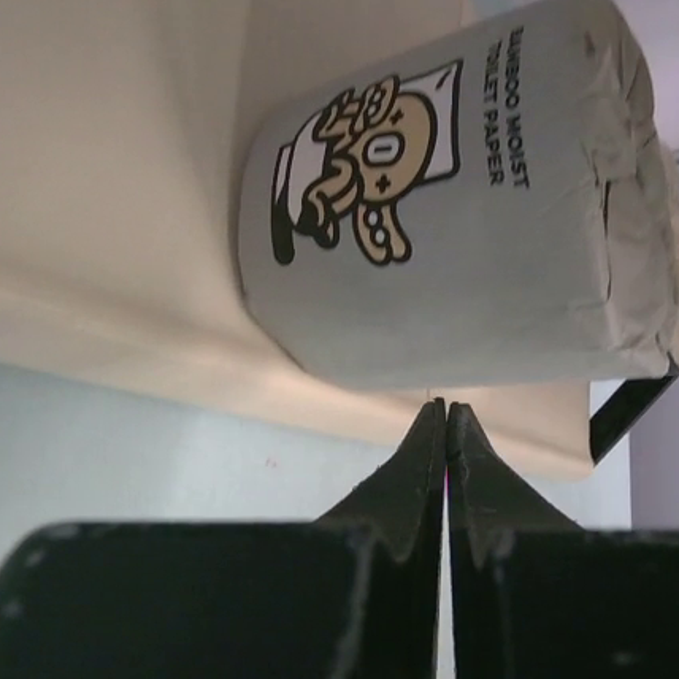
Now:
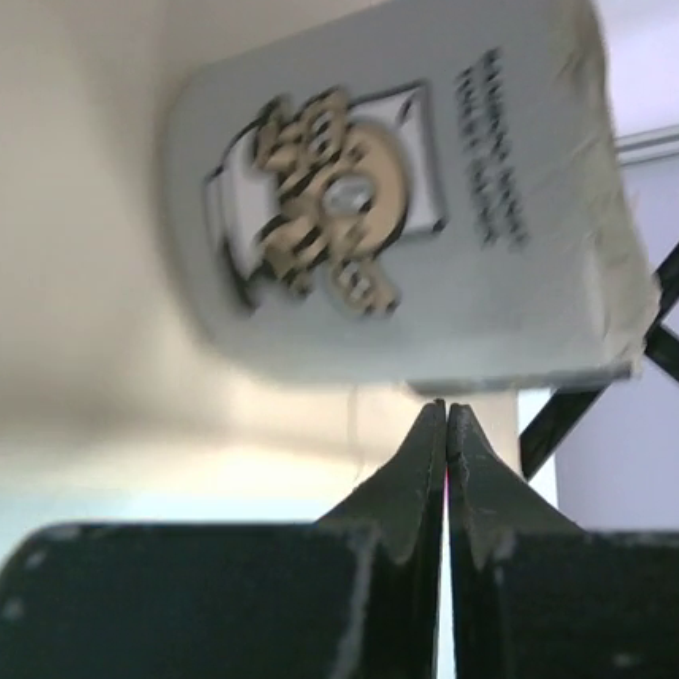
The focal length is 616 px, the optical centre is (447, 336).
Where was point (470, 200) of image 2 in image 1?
[482, 145]
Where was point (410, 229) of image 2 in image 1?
[429, 175]
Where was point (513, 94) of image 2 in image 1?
[522, 52]
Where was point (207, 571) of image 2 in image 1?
on the gripper
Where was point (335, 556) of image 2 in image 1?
on the gripper
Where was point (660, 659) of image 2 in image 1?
on the gripper
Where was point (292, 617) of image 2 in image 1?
on the gripper
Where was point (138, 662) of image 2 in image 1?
on the gripper
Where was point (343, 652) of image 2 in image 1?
on the gripper
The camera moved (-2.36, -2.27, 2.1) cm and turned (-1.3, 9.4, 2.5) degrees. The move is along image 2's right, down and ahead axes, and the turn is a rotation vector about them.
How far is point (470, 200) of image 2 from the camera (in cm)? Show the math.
In image 1: (482, 145)
Lens distortion: small
Corrected for the turn = (482, 145) rotated by (1.3, -9.4, -2.5) degrees = (372, 129)
Disparity in x = 372 − 470 = -98 px
Pixels from centre = 372 − 447 = -75 px
Depth = (focal length × move right − pixels from centre × move ahead) / disparity = (616 × (-2.36) − (-75) × 2.1) / (-98) = (-1453.76 − (-157.5)) / (-98) = -1296.26 / (-98) = 13.2 cm
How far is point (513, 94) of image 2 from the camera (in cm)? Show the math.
In image 1: (522, 52)
Lens distortion: small
Corrected for the turn = (522, 52) rotated by (1.3, -9.4, -2.5) degrees = (408, 35)
Disparity in x = 408 − 513 = -105 px
Pixels from centre = 408 − 447 = -39 px
Depth = (focal length × move right − pixels from centre × move ahead) / disparity = (616 × (-2.36) − (-39) × 2.1) / (-105) = (-1453.76 − (-81.9)) / (-105) = -1371.86 / (-105) = 13.1 cm
